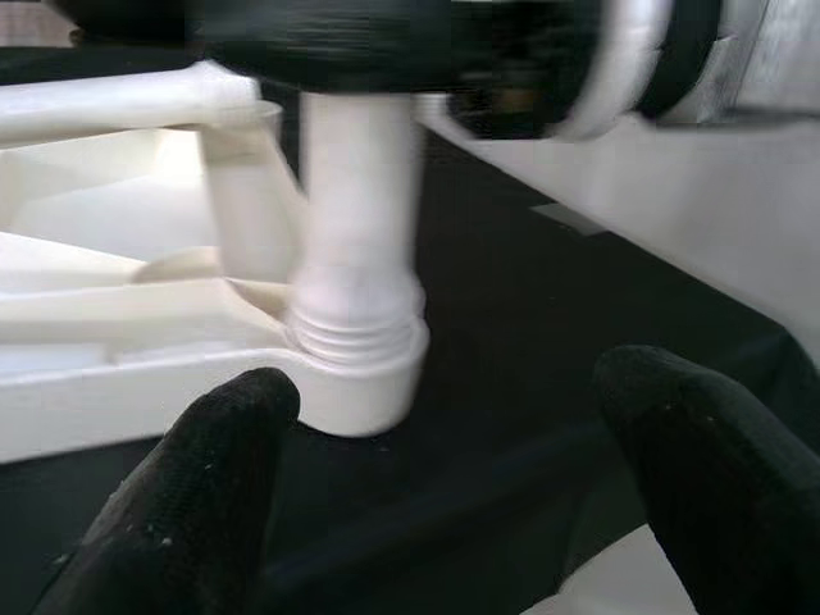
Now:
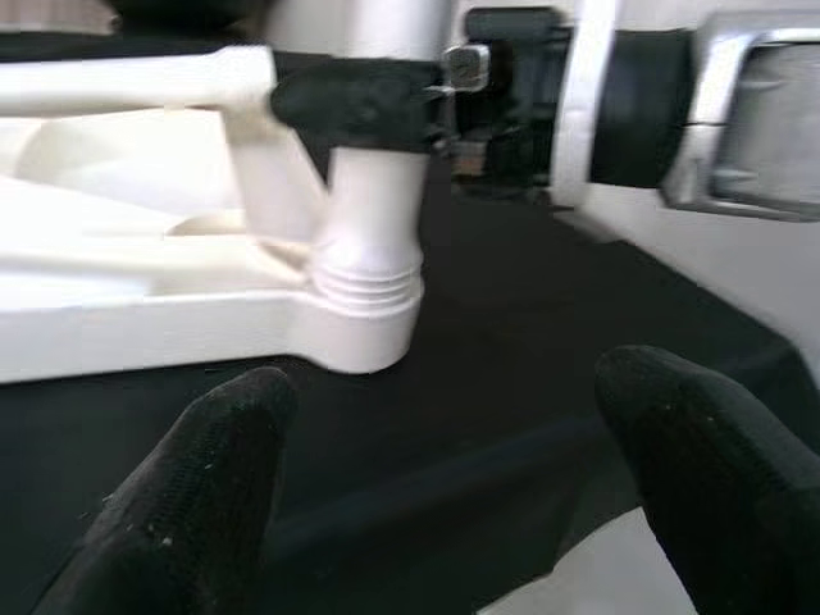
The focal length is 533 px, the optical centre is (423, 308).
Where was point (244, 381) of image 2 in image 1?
on the gripper
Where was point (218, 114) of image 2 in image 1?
[196, 133]
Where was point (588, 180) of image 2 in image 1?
moved
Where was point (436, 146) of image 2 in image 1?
moved
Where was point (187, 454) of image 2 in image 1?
on the gripper
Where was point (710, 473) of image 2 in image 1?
on the gripper
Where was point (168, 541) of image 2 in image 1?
on the gripper
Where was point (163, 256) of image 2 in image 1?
[128, 305]
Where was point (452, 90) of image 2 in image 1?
moved
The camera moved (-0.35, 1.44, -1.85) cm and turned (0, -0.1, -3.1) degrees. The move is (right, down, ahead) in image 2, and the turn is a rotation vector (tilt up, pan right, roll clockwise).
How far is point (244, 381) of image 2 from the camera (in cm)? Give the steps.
Same point in image 1: it moves with the camera, so can't triangulate
Depth by eye ≈ 9.2 cm
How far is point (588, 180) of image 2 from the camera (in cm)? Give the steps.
Same point in image 1: it moved, so can't triangulate
Depth by eye ≈ 16.7 cm
